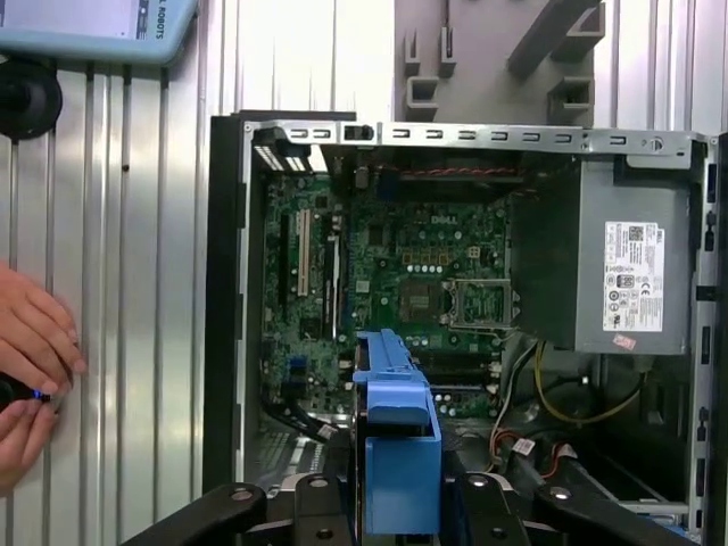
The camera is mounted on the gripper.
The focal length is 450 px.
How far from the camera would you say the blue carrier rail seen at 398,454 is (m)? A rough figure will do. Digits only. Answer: 0.13
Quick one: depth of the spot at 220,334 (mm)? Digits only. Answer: 304
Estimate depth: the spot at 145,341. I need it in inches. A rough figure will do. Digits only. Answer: 19
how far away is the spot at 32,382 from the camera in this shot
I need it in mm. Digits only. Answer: 434
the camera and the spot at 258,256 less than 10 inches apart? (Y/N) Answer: N.
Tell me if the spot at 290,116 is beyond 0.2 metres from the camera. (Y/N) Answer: Y.
